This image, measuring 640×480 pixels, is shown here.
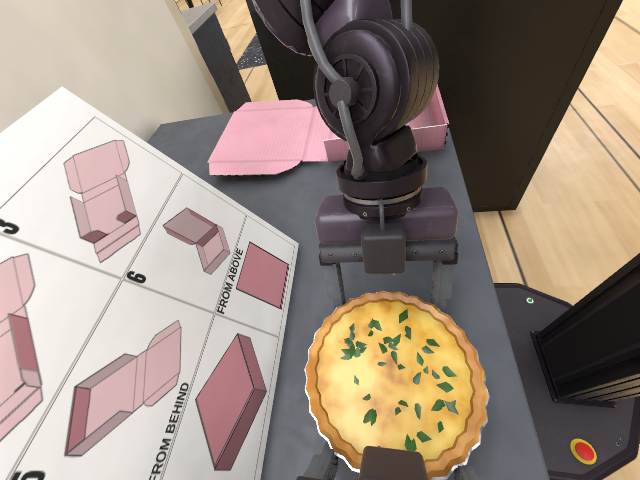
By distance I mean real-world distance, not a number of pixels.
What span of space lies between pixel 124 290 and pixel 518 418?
365mm

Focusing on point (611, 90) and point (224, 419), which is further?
point (611, 90)

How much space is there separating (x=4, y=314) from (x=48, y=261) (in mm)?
41

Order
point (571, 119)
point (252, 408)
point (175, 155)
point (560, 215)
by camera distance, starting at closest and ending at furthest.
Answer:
1. point (252, 408)
2. point (175, 155)
3. point (560, 215)
4. point (571, 119)

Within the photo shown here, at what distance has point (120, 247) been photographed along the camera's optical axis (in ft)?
0.784

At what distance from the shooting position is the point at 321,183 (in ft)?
1.629

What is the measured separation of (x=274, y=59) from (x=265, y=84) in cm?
226.4

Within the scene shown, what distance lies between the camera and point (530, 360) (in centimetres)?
76.4

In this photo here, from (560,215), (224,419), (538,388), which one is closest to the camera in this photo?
(224,419)

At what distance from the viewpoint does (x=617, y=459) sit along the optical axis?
2.037 ft

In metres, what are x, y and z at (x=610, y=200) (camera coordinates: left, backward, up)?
(-1.352, -1.279, 0.184)

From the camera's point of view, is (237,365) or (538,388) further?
(538,388)

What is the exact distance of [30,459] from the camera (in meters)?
0.165

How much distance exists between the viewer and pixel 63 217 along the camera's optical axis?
217 millimetres

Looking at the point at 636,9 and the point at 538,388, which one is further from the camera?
the point at 636,9

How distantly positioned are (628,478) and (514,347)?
47.2cm

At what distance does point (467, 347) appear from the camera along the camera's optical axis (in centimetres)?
23.9

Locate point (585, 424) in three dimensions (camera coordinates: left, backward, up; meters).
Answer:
(-0.642, -0.665, -0.446)

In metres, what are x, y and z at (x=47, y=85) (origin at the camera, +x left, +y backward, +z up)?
(0.546, -0.550, 0.309)

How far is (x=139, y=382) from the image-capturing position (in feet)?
0.711

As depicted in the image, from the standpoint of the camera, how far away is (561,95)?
918 millimetres

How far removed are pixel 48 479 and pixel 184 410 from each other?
0.083 m

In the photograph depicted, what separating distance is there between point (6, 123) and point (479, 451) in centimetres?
83.7
